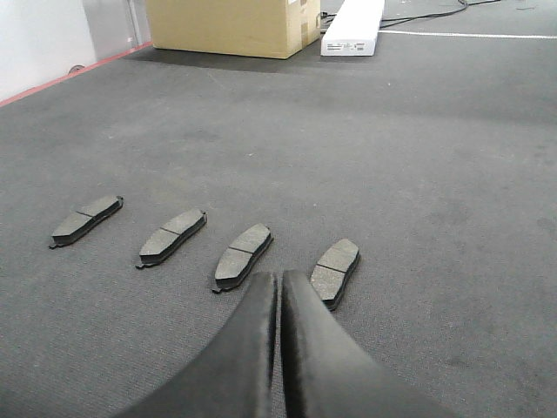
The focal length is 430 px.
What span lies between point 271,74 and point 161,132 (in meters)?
0.379

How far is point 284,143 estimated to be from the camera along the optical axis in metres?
0.740

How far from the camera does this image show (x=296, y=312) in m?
0.101

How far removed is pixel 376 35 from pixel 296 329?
118.9 cm

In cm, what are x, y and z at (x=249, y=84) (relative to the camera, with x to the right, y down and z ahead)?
(-6.4, -26.1, 101.4)

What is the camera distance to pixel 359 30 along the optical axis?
47.28 inches

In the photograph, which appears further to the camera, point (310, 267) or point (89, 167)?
point (89, 167)

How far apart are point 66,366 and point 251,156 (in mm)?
408

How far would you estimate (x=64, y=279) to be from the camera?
1.589 ft

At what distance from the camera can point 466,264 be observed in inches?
18.24

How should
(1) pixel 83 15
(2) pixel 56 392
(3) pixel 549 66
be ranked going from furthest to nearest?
(1) pixel 83 15 → (3) pixel 549 66 → (2) pixel 56 392

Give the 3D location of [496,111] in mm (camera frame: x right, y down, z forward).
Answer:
(409, -157, 803)

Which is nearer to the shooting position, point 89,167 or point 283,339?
point 283,339

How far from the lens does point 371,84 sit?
0.973 metres

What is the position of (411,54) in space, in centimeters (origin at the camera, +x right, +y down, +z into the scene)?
(35.7, -37.4, 114.3)

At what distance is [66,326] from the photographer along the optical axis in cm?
42.8

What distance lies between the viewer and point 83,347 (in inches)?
15.97

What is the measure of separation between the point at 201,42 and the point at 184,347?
1049mm

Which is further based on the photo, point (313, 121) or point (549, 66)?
point (549, 66)

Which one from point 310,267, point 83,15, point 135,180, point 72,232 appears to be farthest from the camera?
point 83,15

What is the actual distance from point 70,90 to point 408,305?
0.964 meters

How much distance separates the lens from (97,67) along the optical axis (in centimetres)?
121.2
